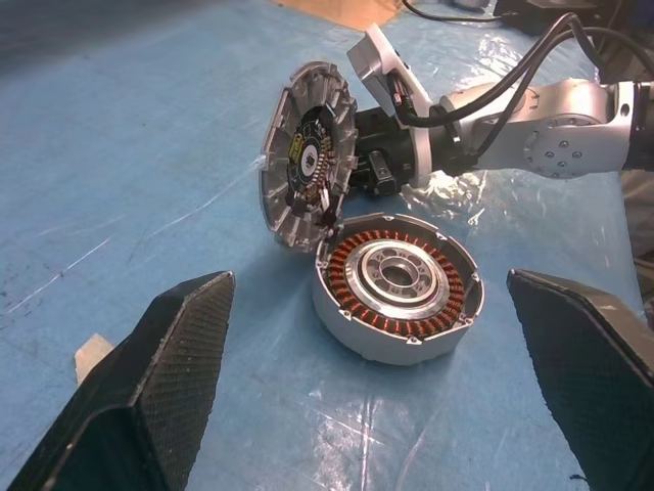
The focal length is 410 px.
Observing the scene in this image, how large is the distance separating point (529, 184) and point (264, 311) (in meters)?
0.268

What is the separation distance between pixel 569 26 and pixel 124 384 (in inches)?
11.40

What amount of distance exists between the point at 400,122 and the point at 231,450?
209 mm

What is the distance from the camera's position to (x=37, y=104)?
34.2 cm

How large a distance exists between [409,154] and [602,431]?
232 mm

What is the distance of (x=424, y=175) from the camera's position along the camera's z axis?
28.4 cm

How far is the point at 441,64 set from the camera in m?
0.526

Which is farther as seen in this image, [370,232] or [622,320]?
[370,232]

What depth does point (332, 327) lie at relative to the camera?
213 millimetres

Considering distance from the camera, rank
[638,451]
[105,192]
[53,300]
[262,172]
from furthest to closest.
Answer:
[105,192] > [53,300] > [262,172] > [638,451]

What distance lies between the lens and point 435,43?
0.581 metres

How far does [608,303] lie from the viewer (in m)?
0.072

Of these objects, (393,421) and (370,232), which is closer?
(393,421)

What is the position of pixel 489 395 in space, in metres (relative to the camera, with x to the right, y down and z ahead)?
(0.084, 0.077, 0.213)

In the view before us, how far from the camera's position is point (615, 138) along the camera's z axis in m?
0.252

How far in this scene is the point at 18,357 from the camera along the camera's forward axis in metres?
0.193

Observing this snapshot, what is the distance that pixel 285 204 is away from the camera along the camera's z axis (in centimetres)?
18.9

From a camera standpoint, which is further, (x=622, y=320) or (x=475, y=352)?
(x=475, y=352)

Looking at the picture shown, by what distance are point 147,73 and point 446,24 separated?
48.7cm

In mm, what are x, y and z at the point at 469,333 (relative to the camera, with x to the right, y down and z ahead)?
(82, 50, 239)

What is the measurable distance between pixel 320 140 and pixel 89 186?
179 mm

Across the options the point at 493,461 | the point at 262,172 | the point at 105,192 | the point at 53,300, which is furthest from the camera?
the point at 105,192

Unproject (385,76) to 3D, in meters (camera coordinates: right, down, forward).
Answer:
(0.033, -0.104, 0.242)
